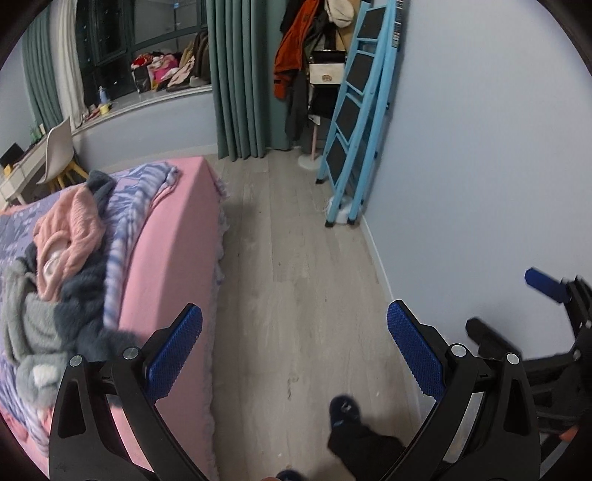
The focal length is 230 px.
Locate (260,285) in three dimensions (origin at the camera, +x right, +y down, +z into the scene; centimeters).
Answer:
(-15.5, 20.3, 104.2)

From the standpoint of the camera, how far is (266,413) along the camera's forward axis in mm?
684

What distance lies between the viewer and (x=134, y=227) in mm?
551

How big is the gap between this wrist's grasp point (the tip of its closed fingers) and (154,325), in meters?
0.47

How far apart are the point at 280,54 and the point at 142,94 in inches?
56.80

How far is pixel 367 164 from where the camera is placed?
0.94 m

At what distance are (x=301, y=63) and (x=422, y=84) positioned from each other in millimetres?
725

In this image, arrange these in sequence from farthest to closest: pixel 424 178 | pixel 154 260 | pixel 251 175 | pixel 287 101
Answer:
pixel 251 175, pixel 287 101, pixel 424 178, pixel 154 260

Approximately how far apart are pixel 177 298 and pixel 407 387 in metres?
0.93

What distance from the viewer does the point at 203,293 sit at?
0.79m

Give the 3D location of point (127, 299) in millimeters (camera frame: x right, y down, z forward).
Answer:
(-405, 140, 435)

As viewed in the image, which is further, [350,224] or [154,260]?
[350,224]

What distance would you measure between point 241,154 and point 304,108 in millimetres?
642

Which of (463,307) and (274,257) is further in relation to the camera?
(274,257)

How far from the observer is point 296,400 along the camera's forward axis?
2.382 ft

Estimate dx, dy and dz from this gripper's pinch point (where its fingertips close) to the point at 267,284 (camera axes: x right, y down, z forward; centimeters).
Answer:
(-12.5, 16.3, 91.5)

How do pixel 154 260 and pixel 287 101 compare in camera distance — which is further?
pixel 287 101

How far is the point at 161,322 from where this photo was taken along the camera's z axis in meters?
0.47

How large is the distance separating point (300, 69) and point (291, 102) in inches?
11.98

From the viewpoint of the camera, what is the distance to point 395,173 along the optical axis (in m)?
0.85

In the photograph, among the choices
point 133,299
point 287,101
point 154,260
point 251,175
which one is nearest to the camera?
point 133,299

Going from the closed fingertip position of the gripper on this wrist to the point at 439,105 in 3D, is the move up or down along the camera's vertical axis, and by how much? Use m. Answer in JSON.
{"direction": "up", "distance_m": 0.439}

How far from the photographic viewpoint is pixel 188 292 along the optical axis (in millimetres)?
657

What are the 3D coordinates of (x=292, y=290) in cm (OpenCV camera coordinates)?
(-0.7, 22.2, 103.3)

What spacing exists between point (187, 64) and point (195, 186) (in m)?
1.38

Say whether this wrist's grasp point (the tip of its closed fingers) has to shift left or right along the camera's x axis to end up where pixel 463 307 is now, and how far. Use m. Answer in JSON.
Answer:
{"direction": "right", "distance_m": 0.469}

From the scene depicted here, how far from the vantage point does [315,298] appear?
101.0cm
